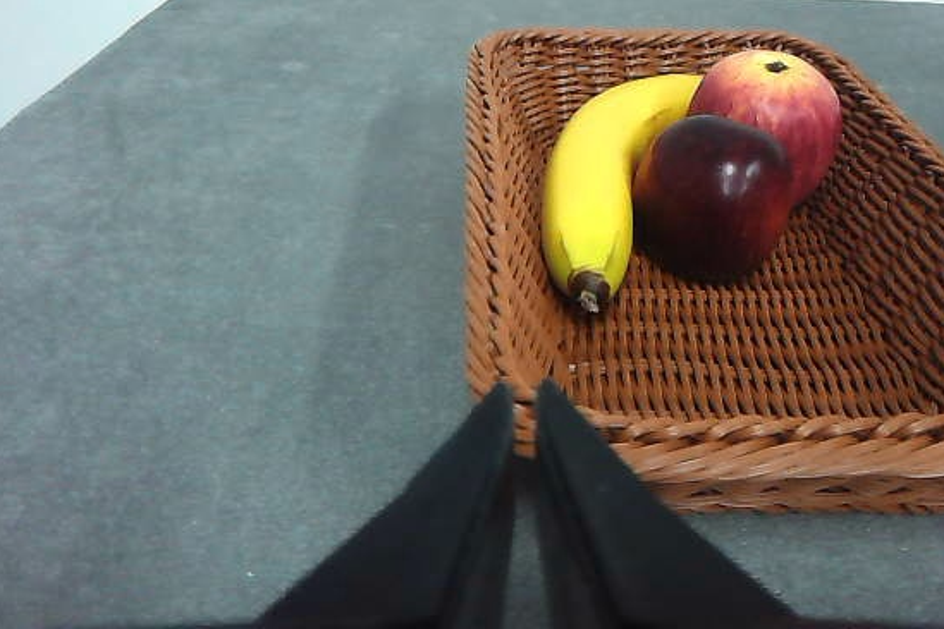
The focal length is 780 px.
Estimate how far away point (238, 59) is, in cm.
53.1
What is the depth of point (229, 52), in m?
0.543
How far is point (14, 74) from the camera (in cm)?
74.4
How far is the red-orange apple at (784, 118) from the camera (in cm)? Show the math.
True size: about 6.7 cm
Edges: (719, 60), (831, 159)
Size in pixels = sqrt((831 - 719)^2 + (159 - 60)^2) = 149 px
Distance = focal length * true size / size in pixels = 780 * 6.7 / 149 = 35.1 cm
